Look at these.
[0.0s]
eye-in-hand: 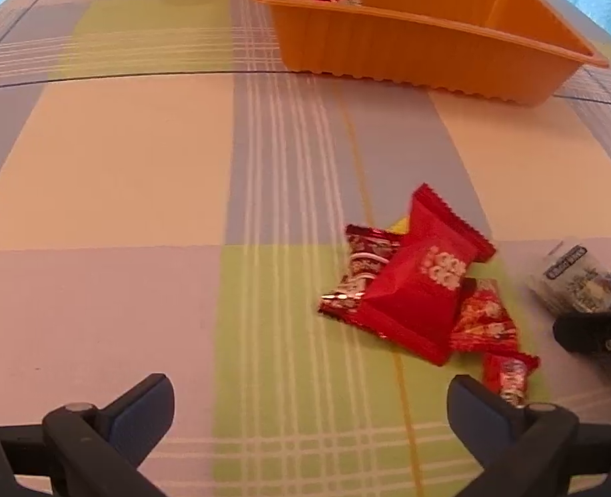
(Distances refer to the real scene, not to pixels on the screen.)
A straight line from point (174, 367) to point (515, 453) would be 5.9 in long.
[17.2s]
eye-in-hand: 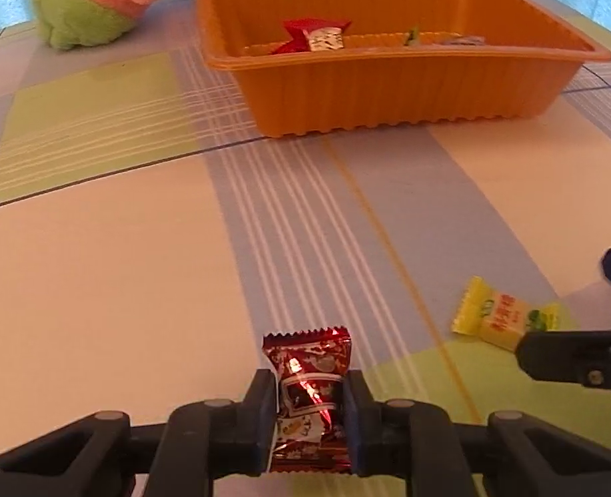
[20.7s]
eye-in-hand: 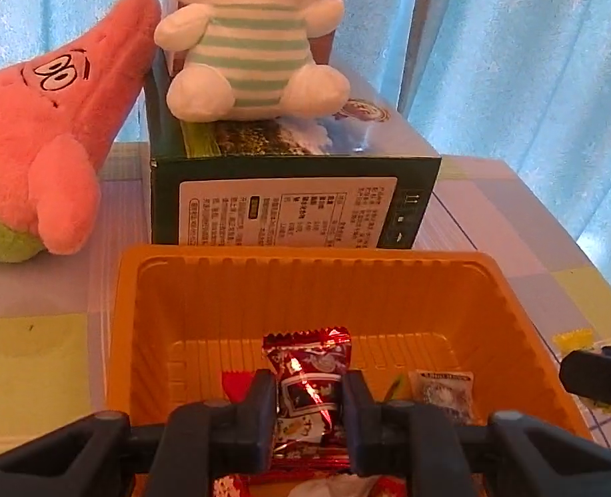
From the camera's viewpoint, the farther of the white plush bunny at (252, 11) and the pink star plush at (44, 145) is the pink star plush.
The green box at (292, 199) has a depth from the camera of 12.9 in.
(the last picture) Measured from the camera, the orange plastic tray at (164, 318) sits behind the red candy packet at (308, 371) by 6.5 in.
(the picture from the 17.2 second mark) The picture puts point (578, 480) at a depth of 2.5 in.
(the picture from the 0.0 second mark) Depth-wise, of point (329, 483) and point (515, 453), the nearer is point (515, 453).
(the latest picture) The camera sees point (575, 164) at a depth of 27.6 in.
